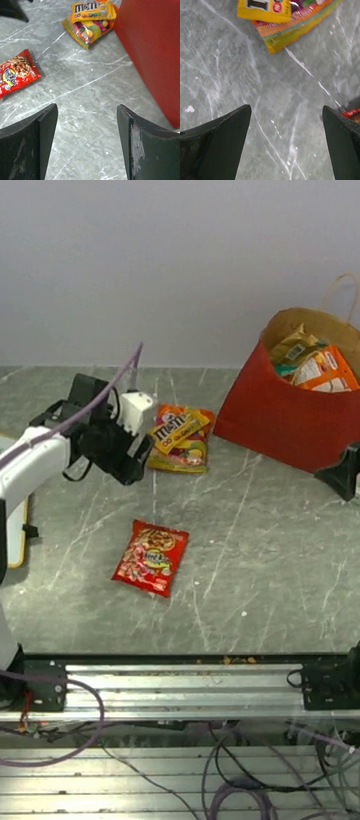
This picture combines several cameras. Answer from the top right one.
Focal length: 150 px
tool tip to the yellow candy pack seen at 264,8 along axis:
11 cm
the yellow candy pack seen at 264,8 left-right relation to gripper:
left
